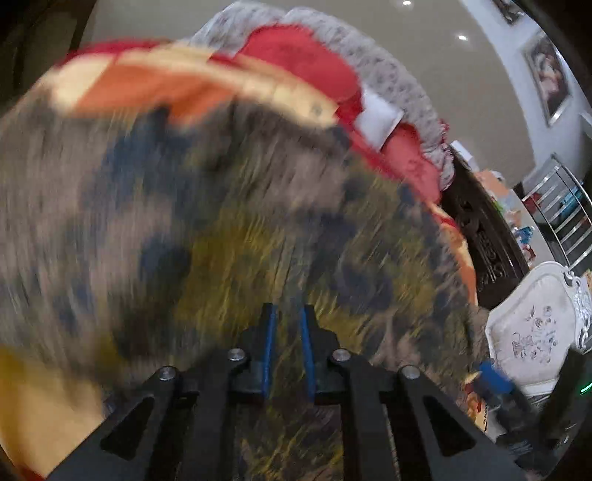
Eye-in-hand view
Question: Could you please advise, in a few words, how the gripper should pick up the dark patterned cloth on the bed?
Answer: Pinch a fold gently and lift slowly.

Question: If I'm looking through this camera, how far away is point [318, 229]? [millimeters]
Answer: 184 millimeters

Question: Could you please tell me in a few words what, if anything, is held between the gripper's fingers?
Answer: Nothing appears to be held.

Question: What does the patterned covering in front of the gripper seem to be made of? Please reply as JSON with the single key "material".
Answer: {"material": "fabric"}

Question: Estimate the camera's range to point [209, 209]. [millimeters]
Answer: 118 millimeters

